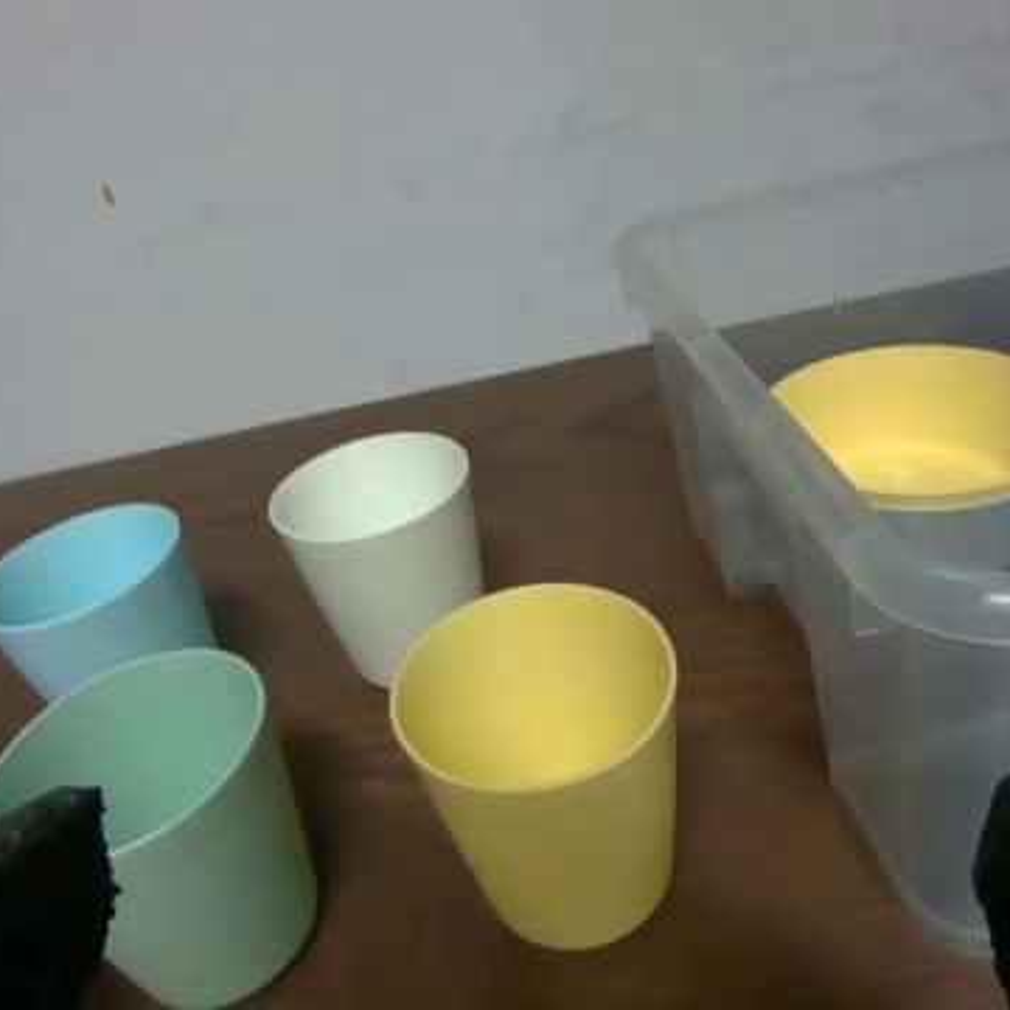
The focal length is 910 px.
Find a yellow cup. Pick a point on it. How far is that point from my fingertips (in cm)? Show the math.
Where the fingertips would meet: pixel (515, 829), depth ≈ 9.5 cm
Yellow cup: pixel (534, 683), depth ≈ 28.2 cm
Ahead = object depth − fingertip depth = 28.2 − 9.5 = 18.7 cm
Right of the fingertips ≈ 0.4 cm
Down from the fingertips ≈ 2.1 cm
Total distance = √(ahead² + right² + down²) = √(18.7² + 0.4² + 2.1²) = 18.8 cm
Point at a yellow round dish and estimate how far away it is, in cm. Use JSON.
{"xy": [946, 425], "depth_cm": 38.1}
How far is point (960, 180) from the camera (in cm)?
38.1
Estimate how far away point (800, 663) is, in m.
0.336
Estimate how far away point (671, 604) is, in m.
0.379
